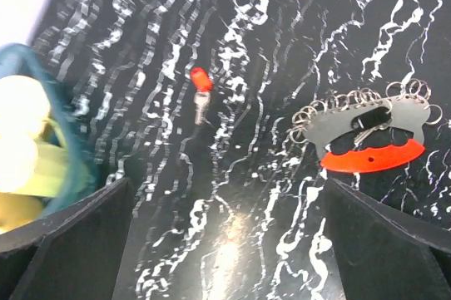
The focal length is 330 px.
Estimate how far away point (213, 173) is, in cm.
46.7
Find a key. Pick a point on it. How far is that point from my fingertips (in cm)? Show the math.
Where the fingertips would meet: at (227, 184), depth ~ 14.9 cm
Key: at (203, 96), depth ~ 50.8 cm
Ahead = object depth - fingertip depth = 50.8 - 14.9 = 35.9 cm
Right of the fingertips ~ -4.2 cm
Down from the fingertips ~ -9.0 cm
Total distance = sqrt(ahead**2 + right**2 + down**2) = sqrt(35.9**2 + (-4.2)**2 + (-9.0)**2) = 37.2 cm
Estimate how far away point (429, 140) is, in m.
0.38
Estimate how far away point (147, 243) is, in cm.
47.5
